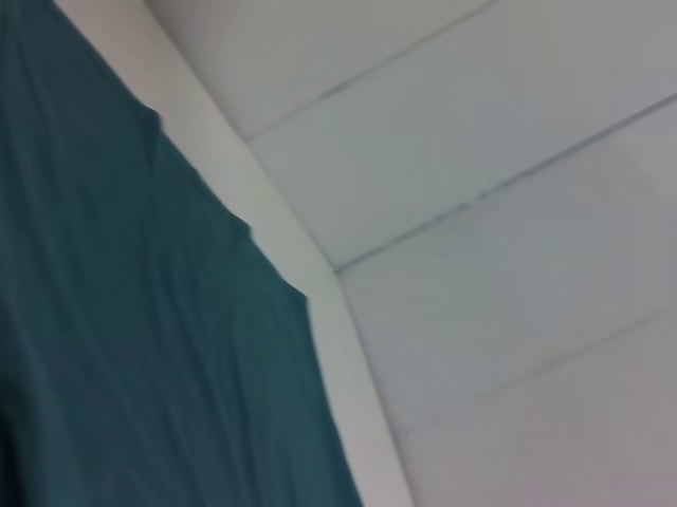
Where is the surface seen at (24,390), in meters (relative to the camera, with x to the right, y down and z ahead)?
(-0.125, 0.054, 0.266)

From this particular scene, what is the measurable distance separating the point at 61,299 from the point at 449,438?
84.0 cm

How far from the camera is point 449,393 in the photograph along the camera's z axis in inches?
43.81

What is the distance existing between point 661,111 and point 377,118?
0.57 metres

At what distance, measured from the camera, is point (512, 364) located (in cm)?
109.6

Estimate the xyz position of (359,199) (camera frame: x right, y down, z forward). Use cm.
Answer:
(5.2, -11.4, 123.0)

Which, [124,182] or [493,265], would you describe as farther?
[493,265]

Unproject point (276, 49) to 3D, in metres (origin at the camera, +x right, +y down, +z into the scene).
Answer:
(-0.083, -0.317, 0.977)

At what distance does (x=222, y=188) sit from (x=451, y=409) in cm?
56.5

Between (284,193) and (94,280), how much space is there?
30.86 inches

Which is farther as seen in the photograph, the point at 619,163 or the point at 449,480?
the point at 619,163

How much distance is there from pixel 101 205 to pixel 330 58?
64.5cm

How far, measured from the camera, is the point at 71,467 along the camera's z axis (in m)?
0.26

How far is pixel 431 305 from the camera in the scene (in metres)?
1.22

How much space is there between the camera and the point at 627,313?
1067 mm

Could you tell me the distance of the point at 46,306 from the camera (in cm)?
33.1

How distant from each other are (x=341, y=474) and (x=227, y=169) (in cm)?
42.7

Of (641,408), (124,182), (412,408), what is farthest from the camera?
(412,408)

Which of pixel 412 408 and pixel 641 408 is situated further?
pixel 412 408

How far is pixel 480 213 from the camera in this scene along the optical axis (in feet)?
4.23

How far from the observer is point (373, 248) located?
4.386 ft

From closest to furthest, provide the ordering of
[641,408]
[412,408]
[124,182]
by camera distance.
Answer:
[124,182] < [641,408] < [412,408]

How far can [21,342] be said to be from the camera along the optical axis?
28.0 cm
